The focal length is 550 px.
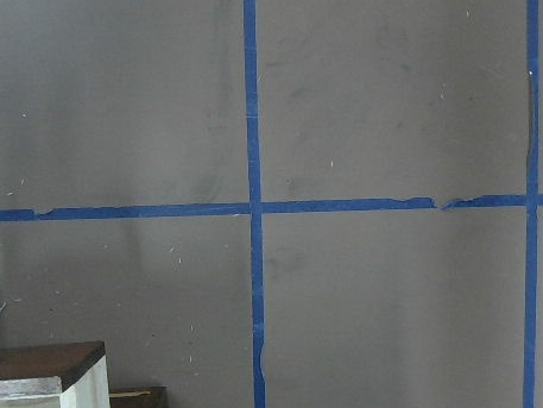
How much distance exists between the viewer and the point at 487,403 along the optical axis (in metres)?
0.48

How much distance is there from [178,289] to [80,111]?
172 mm

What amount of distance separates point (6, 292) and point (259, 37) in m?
0.31

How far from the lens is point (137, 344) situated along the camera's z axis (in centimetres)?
47.2

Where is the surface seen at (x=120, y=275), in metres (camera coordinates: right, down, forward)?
(-0.130, 0.062, 0.471)

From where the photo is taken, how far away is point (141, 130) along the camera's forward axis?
468mm

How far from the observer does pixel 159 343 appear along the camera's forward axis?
47.3 cm

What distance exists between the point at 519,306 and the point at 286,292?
0.667 feet

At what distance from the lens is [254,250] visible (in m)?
0.47

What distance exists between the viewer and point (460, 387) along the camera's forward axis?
0.48 metres

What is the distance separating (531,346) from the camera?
482 millimetres

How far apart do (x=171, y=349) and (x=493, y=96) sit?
34.9cm

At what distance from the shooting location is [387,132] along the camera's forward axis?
47.4 cm

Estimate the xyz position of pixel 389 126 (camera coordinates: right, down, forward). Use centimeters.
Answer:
(9.9, -6.5, 47.4)

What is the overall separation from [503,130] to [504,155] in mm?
21

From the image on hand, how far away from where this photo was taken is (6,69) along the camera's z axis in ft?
1.52

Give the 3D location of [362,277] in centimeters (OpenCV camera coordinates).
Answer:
(7.9, 6.4, 47.6)

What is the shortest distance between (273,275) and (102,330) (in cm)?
15.6
